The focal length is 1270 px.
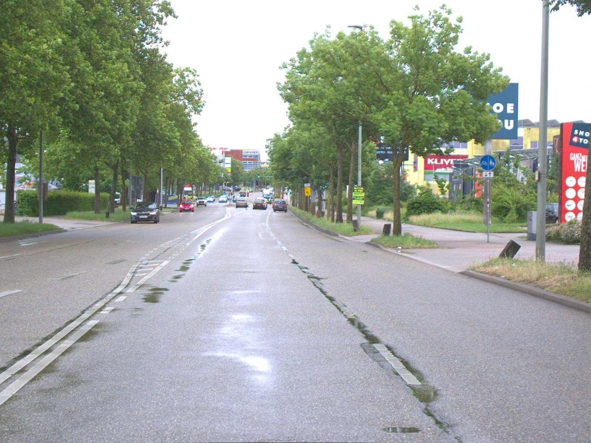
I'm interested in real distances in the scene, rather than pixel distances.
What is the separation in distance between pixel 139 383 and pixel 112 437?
7.41ft

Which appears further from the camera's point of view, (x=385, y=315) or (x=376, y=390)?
(x=385, y=315)

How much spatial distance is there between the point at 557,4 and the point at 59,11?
22946mm

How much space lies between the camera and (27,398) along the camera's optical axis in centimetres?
973

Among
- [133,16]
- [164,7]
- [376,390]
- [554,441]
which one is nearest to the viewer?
[554,441]

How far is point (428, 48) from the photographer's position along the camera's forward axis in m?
43.2

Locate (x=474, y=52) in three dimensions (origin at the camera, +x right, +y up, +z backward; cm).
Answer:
(619, 581, -4378)

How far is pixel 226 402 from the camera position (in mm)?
9668

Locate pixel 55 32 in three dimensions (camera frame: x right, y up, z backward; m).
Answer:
(-8.11, 6.34, -42.66)

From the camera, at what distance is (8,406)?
928cm

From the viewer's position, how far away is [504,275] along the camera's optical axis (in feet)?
80.2

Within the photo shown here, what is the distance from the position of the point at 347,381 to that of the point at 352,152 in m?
63.8

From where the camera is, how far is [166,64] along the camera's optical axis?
58.7 meters

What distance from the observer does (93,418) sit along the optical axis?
28.8ft

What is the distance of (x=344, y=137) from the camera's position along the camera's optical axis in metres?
74.2

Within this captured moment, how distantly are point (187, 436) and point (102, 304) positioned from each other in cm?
1037

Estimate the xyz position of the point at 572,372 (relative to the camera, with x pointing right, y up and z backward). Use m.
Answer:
(2.49, -1.35, -11.41)

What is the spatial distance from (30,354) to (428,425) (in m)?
5.17

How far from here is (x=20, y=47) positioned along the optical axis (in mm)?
40655

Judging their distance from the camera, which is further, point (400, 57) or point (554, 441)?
point (400, 57)

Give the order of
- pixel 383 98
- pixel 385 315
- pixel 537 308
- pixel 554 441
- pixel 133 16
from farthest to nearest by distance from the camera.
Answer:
1. pixel 133 16
2. pixel 383 98
3. pixel 537 308
4. pixel 385 315
5. pixel 554 441

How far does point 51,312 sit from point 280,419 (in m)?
8.83

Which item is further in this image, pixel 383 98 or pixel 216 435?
pixel 383 98
